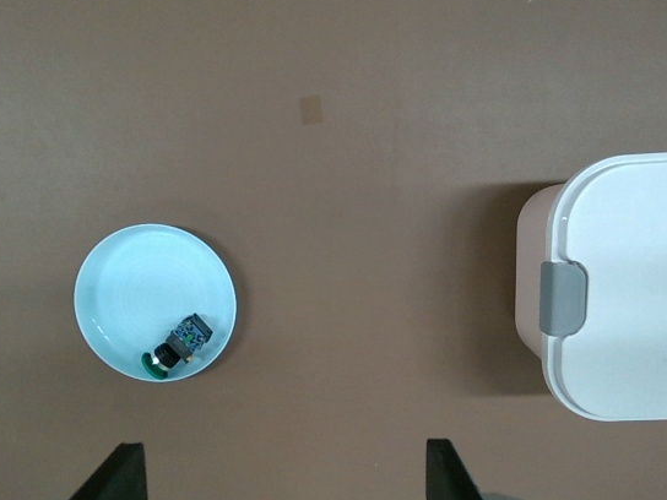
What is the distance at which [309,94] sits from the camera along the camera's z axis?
0.531m

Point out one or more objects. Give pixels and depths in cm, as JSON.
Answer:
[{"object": "light blue plate", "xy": [136, 291], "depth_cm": 54.6}, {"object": "white box", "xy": [634, 303], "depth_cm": 40.2}]

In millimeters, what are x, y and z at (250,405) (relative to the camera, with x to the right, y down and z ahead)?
(-101, 189, 569)

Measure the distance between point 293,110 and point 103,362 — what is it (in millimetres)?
372

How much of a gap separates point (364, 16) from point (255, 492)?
576 mm

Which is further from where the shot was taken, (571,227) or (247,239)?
(247,239)

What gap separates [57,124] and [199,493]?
1.550ft

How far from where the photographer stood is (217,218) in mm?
543

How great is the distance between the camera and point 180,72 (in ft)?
1.718

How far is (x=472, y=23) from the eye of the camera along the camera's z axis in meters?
0.528

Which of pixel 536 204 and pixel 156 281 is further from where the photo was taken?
pixel 156 281

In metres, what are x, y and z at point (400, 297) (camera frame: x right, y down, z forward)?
(0.078, 0.056, 0.559)

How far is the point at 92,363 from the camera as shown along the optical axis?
557 millimetres

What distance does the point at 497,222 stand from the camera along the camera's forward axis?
1.812 feet

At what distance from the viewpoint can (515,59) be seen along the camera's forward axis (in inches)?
21.01

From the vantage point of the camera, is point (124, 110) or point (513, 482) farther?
point (513, 482)

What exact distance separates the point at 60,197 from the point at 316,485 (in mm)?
463

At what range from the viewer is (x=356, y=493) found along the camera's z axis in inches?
23.04
